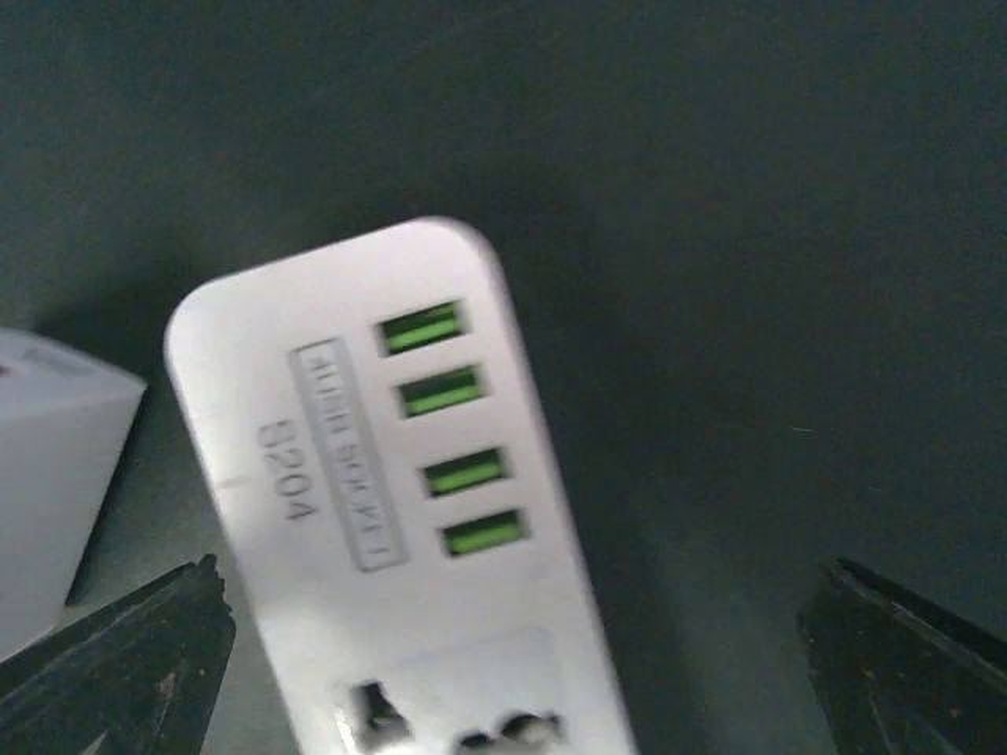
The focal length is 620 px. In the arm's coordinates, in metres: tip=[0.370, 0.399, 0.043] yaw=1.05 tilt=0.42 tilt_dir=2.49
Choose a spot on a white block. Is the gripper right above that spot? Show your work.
White block: at (68, 405)
Going straight down, the gripper lands at: (514, 593)
Gap right in the picture ≈ -0.068 m
Gap up in the picture ≈ 0.030 m
Picture right, in the arm's axes = (cos(yaw), sin(yaw)) = (cos(1.05), sin(1.05)) = (0.498, 0.867)
Picture up, in the arm's axes = (-sin(yaw), cos(yaw)) = (-0.867, 0.498)
Move = gap right × picture right + gap up × picture up = -0.068 × (0.498, 0.867) + 0.030 × (-0.867, 0.498) = (-0.060, -0.044) m
Goal = tip + move = (0.370, 0.399) + (-0.060, -0.044) = (0.310, 0.355) m
Length of the move = √((-0.060)² + (-0.044)²) = 0.074 m
Lined up (within 0.02 m)? 0.074 ≥ 0.02, so no
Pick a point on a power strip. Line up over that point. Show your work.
Power strip: at (351, 376)
Going straight down, the gripper lands at: (514, 593)
Gap right in the picture ≈ -0.023 m
Gap up in the picture ≈ 0.034 m
Picture right, in the arm's axes = (cos(yaw), sin(yaw)) = (cos(1.05), sin(1.05)) = (0.498, 0.867)
Picture up, in the arm's axes = (-sin(yaw), cos(yaw)) = (-0.867, 0.498)
Move = gap right × picture right + gap up × picture up = -0.023 × (0.498, 0.867) + 0.034 × (-0.867, 0.498) = (-0.041, -0.003) m
Goal = tip + move = (0.370, 0.399) + (-0.041, -0.003) = (0.329, 0.396) m
Length of the move = √((-0.041)² + (-0.003)²) = 0.041 m
Lined up already (within 0.02 m)? 0.041 ≥ 0.02, so no
